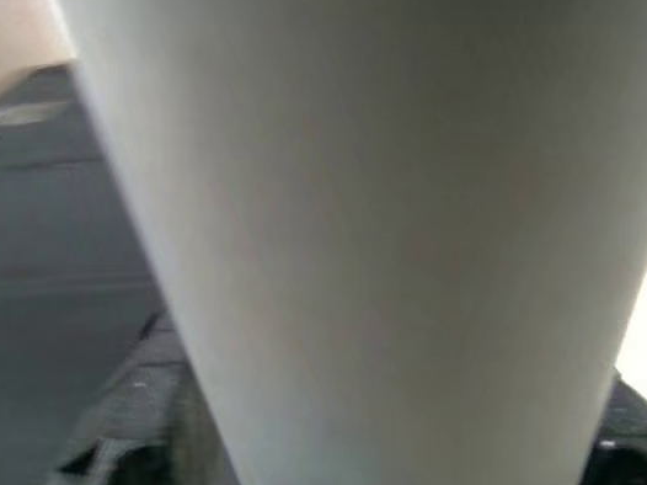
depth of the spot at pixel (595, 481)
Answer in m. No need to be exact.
0.06
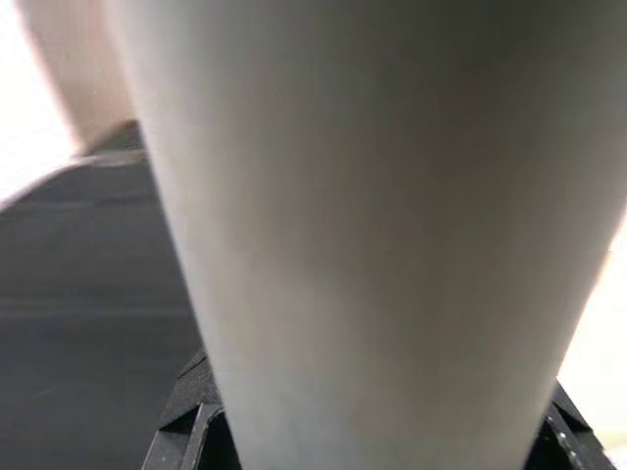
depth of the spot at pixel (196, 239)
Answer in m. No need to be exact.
0.05
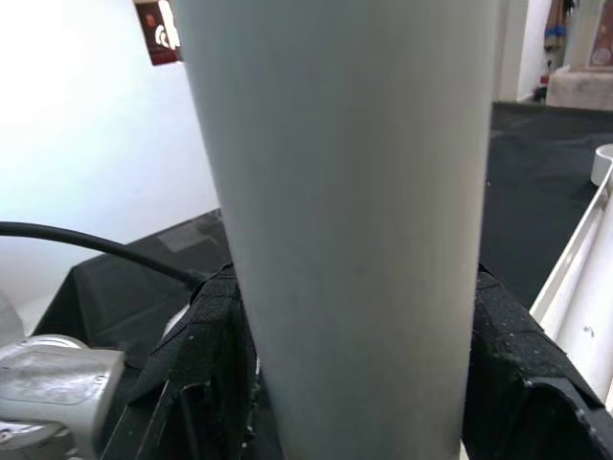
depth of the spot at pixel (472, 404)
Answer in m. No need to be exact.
0.07
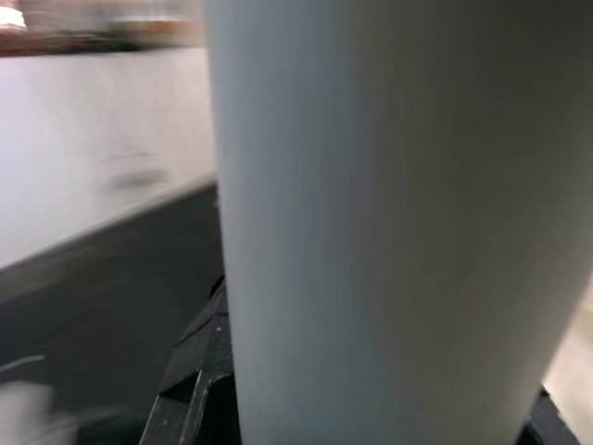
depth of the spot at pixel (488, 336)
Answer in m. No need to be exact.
0.05
